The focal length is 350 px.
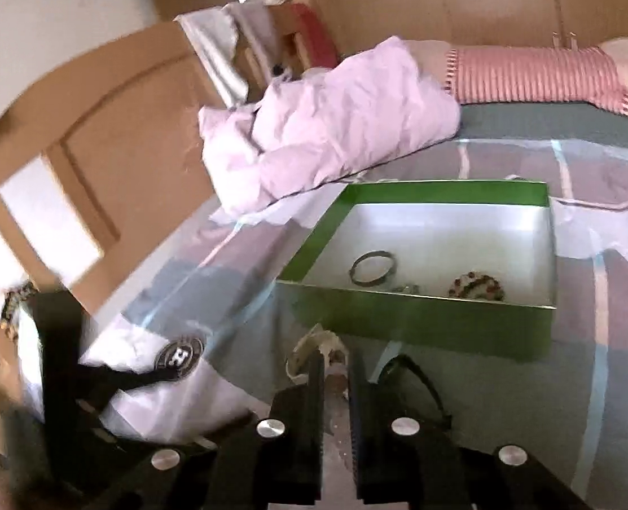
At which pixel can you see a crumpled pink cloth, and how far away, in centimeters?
(330, 129), 63.3 centimeters

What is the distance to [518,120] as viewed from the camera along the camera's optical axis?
26.27 inches

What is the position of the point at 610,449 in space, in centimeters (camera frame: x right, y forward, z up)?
(22.7, 16.0, -14.9)

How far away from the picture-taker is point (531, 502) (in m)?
0.044

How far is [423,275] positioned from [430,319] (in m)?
0.117

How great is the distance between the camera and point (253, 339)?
1.323 feet

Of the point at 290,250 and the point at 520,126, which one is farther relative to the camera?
the point at 520,126

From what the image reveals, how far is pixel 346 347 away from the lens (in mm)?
350

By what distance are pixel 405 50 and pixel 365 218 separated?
0.474 meters

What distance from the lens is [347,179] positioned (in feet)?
2.148

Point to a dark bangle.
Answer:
[370, 267]

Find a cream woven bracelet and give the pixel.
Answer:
(307,347)

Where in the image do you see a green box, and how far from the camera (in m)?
(421, 323), 0.296 m

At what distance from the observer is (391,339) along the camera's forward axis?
0.336 m

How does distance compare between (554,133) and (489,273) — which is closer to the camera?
(489,273)

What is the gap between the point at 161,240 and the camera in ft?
2.201

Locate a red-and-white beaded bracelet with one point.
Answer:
[477, 286]

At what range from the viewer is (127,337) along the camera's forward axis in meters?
0.497

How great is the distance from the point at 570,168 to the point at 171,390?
0.688 metres

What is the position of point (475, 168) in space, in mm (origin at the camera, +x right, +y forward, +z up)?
(280, 551, 155)

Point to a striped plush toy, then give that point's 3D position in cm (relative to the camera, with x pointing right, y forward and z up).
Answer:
[570, 74], at (65.7, 63.4, 49.1)

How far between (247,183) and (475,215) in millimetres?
417

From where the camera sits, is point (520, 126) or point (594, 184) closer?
point (594, 184)
